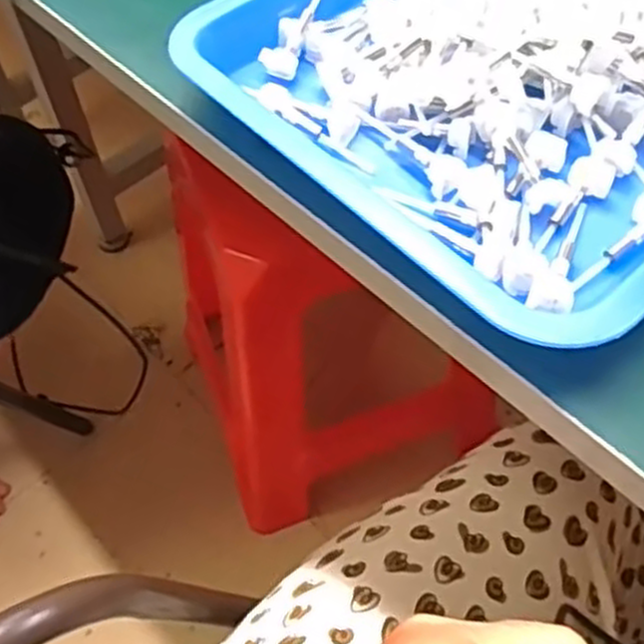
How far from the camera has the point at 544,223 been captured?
335mm

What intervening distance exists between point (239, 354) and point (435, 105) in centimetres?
46.0

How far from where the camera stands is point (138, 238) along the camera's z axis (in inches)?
52.31

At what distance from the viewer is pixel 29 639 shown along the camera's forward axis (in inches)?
15.65

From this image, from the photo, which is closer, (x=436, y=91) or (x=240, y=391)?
(x=436, y=91)

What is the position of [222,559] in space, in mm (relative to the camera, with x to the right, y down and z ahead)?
(-139, 331, 1119)

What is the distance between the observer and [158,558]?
3.667ft

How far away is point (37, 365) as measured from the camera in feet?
3.482

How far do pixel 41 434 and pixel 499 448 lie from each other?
0.736 meters

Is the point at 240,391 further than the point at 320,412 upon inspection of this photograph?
No

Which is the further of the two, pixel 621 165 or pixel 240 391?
pixel 240 391

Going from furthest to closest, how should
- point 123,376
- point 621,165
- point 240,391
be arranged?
point 123,376 > point 240,391 > point 621,165

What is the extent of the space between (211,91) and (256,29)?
68 millimetres

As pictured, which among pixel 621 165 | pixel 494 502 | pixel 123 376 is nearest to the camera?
pixel 621 165

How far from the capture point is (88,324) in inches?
42.90

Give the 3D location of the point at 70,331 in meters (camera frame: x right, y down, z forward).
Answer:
(-0.345, 0.012, 1.077)

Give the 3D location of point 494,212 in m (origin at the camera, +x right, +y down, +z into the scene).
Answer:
(0.072, -0.046, 0.326)

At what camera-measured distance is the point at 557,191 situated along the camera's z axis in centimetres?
34.2

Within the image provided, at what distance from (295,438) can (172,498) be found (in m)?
0.316

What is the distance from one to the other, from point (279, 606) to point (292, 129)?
29.2 centimetres

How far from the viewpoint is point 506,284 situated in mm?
314

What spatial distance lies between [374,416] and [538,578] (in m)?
0.461

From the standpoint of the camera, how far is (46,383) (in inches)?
42.39
